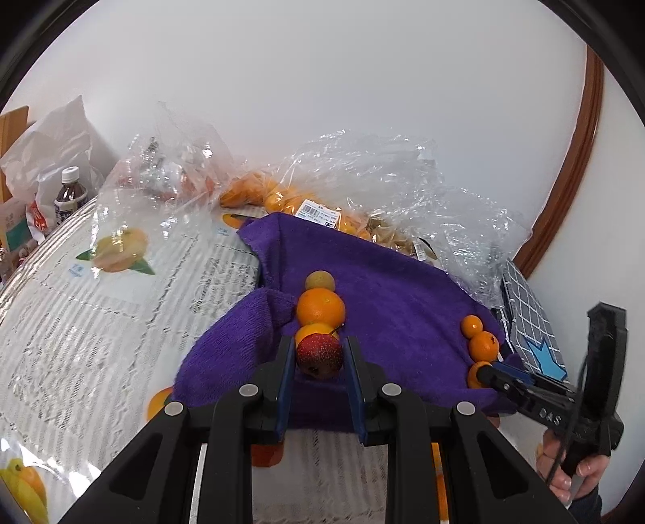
Estimate how far from the lens pixel (134,392) is. Answer in centimetres. -> 10.5 cm
Estimate how far from the lens pixel (167,287) is. Answer in centimetres. -> 17.7 cm
Estimate how far from the lens pixel (367,462) is. Answer in centimetres. -> 13.0 cm
Estimate how far from the lens pixel (289,106) is. Answer in centimetres. -> 34.0 cm
Estimate how far from the lens pixel (226,186) is. Answer in centimetres. -> 28.1 cm
Estimate how far from the lens pixel (176,231) is. Answer in centimetres. -> 23.6 cm
